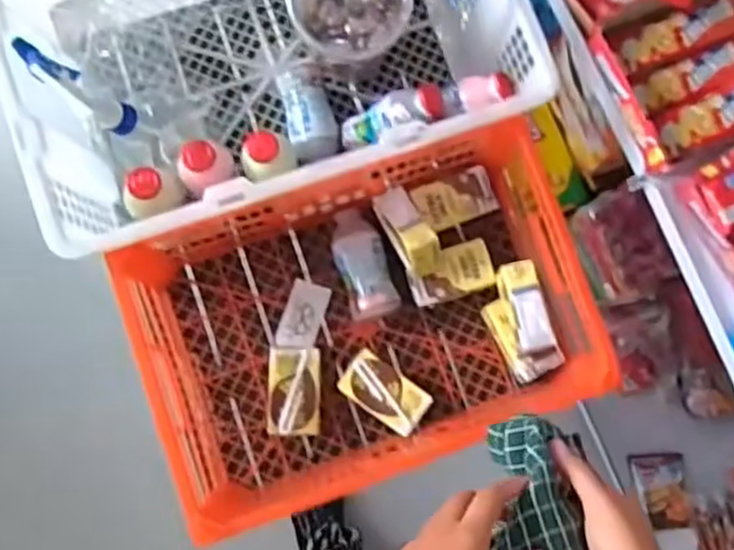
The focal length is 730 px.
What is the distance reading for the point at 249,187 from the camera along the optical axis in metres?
0.649

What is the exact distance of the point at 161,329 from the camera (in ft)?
2.407

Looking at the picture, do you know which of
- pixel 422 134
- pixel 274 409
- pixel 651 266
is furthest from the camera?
pixel 651 266

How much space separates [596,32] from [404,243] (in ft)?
0.911

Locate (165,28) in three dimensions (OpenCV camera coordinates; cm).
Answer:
(-22.2, -27.2, 82.7)

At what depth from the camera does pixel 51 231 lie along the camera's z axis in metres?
0.632

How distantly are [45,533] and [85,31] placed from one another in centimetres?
111.7

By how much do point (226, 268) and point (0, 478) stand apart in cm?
99.1

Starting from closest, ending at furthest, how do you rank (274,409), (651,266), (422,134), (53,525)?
(422,134)
(274,409)
(651,266)
(53,525)

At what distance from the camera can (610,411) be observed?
104.7cm

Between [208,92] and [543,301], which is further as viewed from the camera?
[208,92]

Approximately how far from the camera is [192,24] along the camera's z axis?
32.81 inches

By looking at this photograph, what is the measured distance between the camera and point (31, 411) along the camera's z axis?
1588mm

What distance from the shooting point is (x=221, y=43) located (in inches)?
32.73

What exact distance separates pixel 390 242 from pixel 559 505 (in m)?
0.360

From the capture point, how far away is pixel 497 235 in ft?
2.648

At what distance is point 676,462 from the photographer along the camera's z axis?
1029 mm

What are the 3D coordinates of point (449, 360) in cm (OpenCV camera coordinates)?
(9.0, 9.2, 78.9)

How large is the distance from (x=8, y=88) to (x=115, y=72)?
0.572ft

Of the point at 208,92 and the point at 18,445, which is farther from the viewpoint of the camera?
the point at 18,445

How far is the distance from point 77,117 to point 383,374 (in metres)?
0.399

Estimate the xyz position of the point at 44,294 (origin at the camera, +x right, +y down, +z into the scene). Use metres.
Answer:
(-0.694, 0.042, 1.636)

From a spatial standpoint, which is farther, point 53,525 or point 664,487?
point 53,525
